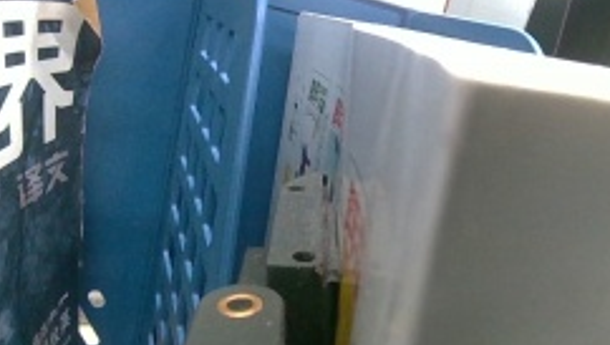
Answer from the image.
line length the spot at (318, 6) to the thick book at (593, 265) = 176 mm
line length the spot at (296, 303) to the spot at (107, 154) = 137 mm
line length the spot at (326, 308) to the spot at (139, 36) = 139 mm
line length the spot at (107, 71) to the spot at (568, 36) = 1419 mm
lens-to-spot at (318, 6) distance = 208 mm
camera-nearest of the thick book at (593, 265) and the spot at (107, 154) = the thick book at (593, 265)
